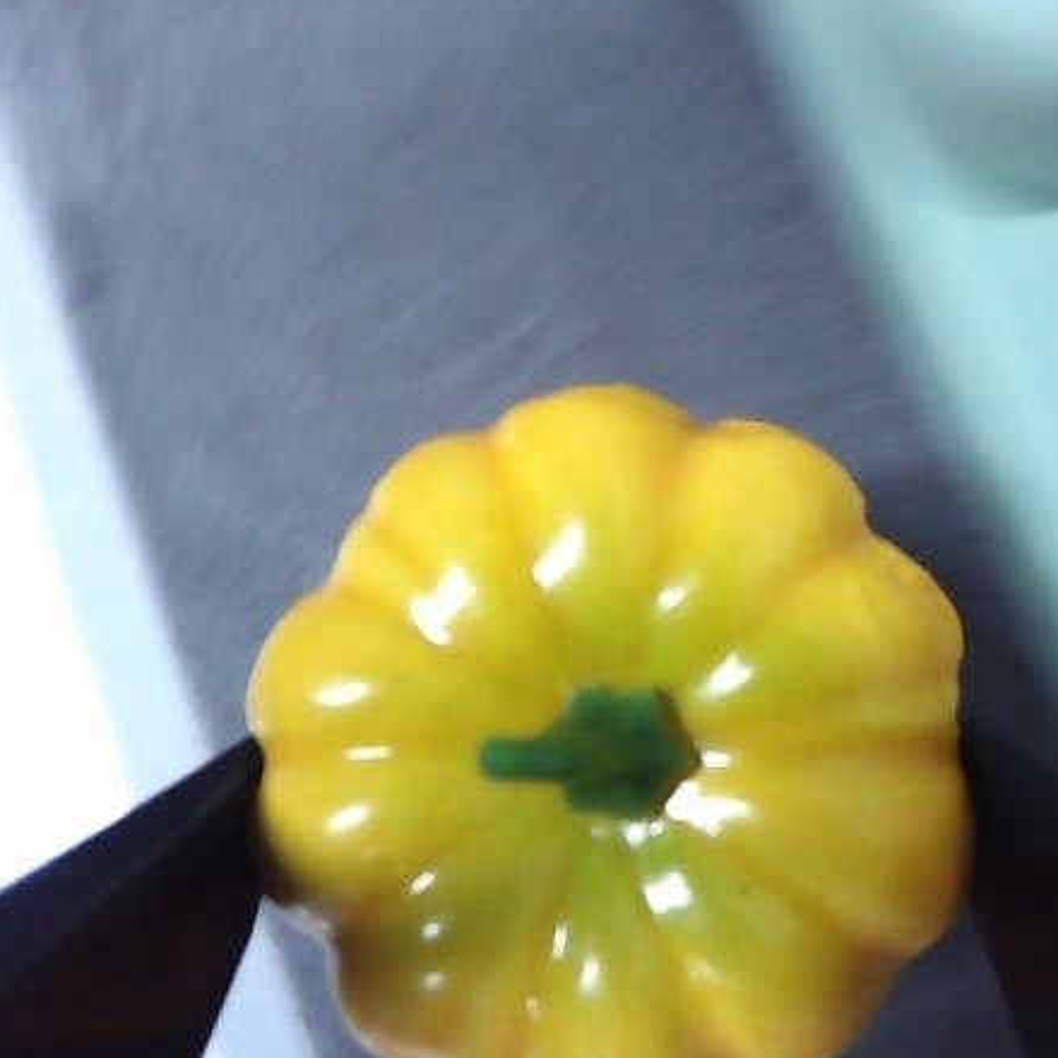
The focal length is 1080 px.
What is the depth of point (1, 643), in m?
0.220
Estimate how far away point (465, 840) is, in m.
0.095
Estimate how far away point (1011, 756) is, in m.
0.112
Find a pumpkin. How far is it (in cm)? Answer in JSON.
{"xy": [614, 739], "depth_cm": 9.6}
